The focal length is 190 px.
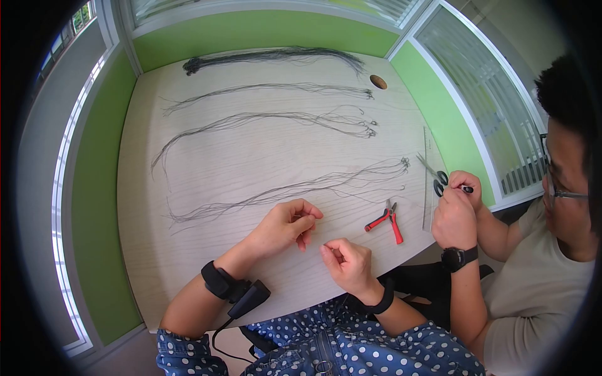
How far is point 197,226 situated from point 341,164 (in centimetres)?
28.0

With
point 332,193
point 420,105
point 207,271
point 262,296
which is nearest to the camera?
point 207,271

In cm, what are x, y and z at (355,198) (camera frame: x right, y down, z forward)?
(8.1, 1.7, 35.5)

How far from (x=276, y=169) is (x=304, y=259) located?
0.526 ft

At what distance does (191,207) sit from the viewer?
0.268 m

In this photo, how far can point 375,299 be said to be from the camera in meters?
0.272

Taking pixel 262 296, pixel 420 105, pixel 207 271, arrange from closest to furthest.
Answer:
pixel 207 271
pixel 262 296
pixel 420 105

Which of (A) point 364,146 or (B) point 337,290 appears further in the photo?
(A) point 364,146

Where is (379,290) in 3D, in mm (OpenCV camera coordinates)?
(116, 174, 284)

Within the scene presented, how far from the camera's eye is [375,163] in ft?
1.281

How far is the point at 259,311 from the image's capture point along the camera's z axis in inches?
10.17

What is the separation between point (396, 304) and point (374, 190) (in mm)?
227

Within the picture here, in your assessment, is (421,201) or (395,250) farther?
(421,201)

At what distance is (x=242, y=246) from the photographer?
0.228 metres

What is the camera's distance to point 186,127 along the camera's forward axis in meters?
0.296

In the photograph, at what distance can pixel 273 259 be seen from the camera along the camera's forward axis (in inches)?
11.47

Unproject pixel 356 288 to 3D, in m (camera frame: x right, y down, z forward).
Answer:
(0.070, 0.157, 0.269)

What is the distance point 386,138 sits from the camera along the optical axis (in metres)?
0.420

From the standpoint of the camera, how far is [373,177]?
380 mm

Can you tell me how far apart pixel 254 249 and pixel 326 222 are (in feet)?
0.462

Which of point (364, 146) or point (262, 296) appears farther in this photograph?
point (364, 146)

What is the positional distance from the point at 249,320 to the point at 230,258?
0.130 meters

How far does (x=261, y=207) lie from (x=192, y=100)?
0.270 m
